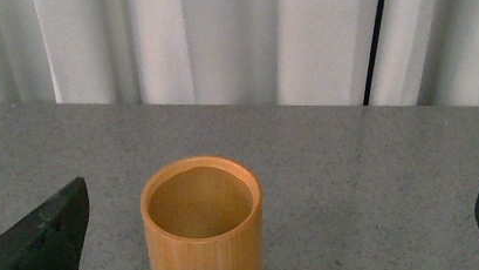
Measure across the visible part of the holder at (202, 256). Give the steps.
Physical span ≈ 7.4 cm
Edge pixels: (149, 257), (260, 257)
Span in pixels = 260 - 149 = 111 px
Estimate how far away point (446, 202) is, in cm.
47.8
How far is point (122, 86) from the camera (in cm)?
67.7
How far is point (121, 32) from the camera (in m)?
0.64
